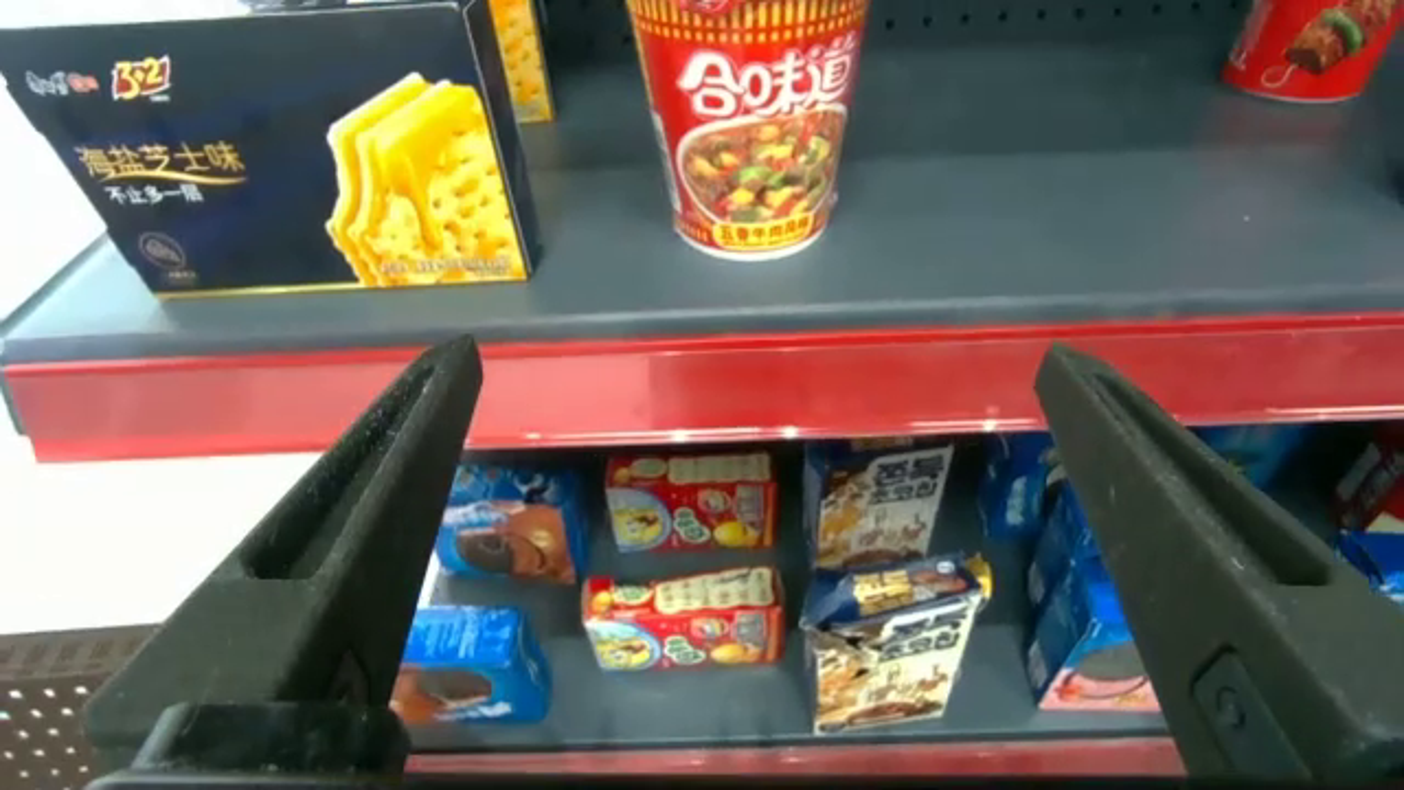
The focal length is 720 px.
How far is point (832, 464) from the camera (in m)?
0.550
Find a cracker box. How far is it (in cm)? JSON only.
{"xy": [297, 143], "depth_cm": 25.1}
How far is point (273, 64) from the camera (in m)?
0.233
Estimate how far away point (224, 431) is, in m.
0.282
